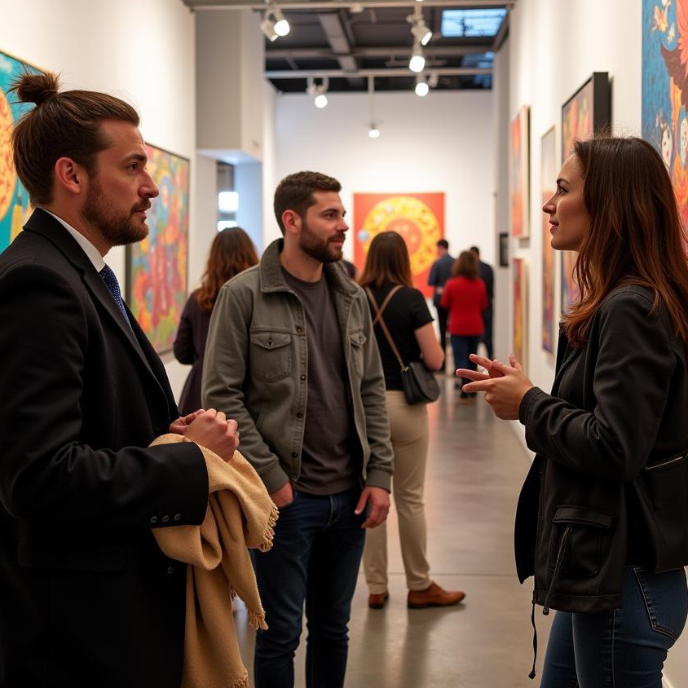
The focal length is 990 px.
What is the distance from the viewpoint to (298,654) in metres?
4.15

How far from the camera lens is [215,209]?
11.3 m

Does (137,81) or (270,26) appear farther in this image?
(270,26)

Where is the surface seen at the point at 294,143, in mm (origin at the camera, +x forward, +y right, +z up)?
(16852, -848, 3452)

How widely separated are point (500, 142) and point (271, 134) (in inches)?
174

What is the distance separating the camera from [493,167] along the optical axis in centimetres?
1613

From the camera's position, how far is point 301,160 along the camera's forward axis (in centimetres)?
1683

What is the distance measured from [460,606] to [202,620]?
313 centimetres

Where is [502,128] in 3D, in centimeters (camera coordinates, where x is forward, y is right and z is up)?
(1305, 209, 285)

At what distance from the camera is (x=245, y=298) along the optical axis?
287 cm

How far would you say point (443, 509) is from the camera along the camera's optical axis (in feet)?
21.5

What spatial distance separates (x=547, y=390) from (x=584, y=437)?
515 centimetres

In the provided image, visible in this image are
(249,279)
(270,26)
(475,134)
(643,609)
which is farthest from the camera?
(475,134)

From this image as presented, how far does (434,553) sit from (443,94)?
483 inches

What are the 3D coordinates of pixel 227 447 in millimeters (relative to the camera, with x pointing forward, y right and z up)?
(1757, -209, -184)

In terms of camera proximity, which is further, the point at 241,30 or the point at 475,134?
the point at 475,134

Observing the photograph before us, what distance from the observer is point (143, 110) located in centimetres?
689

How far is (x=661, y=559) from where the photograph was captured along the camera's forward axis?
190cm

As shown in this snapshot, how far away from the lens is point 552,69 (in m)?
6.80

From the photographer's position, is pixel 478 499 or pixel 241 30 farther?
pixel 241 30

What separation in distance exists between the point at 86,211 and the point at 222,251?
272 centimetres

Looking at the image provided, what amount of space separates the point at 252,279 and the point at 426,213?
45.9ft

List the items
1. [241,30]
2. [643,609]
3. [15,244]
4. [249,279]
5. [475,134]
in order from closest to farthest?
[15,244] < [643,609] < [249,279] < [241,30] < [475,134]
